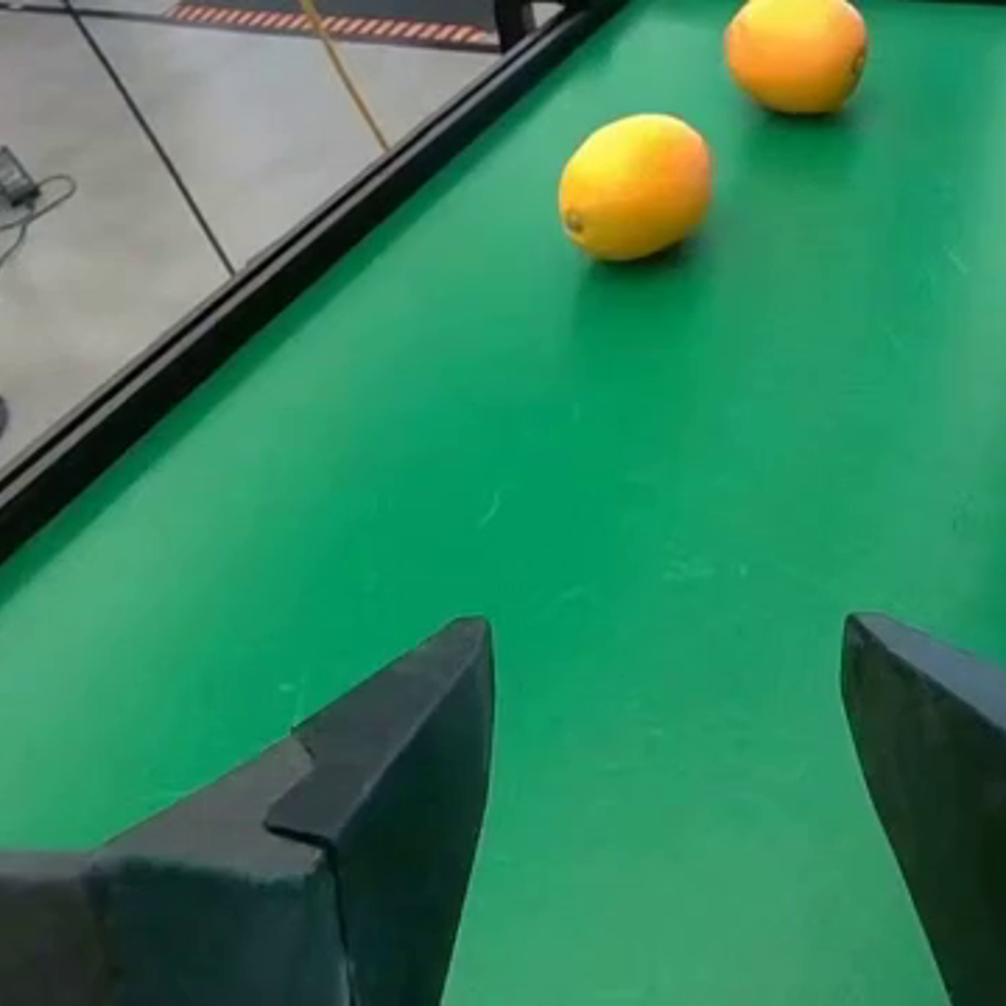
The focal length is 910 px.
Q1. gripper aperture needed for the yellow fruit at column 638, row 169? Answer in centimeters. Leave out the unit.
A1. 6.5

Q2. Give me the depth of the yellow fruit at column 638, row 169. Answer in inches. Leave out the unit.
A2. 15.0

